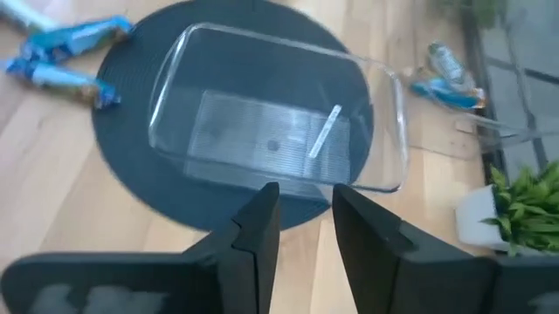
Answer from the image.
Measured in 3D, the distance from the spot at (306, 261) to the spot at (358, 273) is 25.9cm.
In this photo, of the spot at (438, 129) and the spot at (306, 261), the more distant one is the spot at (438, 129).
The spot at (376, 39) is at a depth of 49.0cm.
